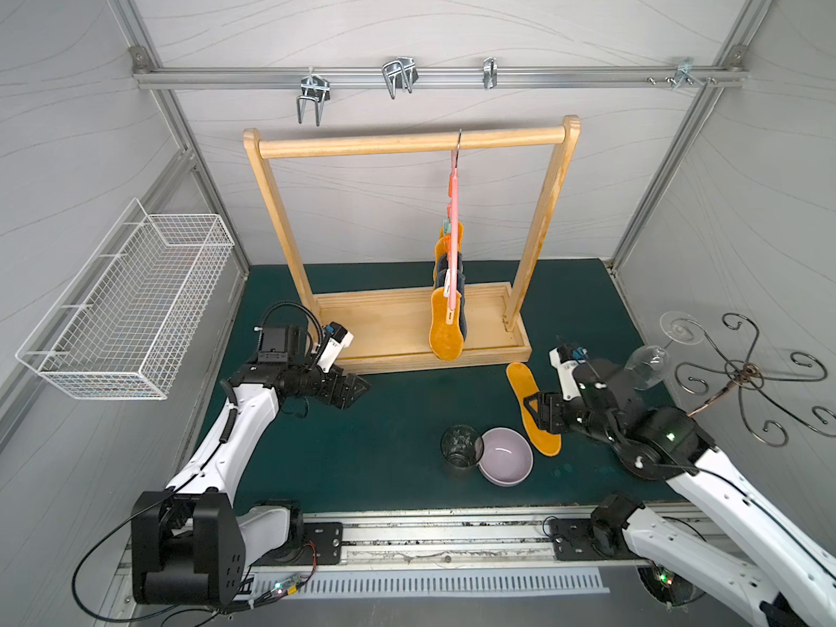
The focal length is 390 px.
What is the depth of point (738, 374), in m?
0.637
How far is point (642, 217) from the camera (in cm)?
111.0
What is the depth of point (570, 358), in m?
0.651
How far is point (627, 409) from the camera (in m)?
0.535
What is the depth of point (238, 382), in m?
0.575
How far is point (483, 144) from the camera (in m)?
0.650
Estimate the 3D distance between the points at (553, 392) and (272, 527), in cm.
49.7
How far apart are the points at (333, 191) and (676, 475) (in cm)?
95.7
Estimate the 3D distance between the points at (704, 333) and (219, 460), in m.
0.772
